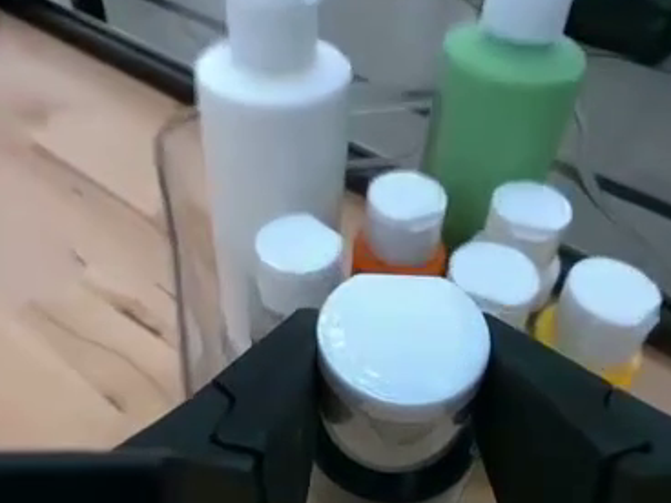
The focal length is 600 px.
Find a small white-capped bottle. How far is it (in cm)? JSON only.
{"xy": [491, 268], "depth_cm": 17.8}
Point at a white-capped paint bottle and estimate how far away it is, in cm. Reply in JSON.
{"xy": [296, 241], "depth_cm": 17.9}
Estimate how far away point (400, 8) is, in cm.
275.1
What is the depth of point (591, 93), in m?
2.254
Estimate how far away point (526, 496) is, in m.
0.079
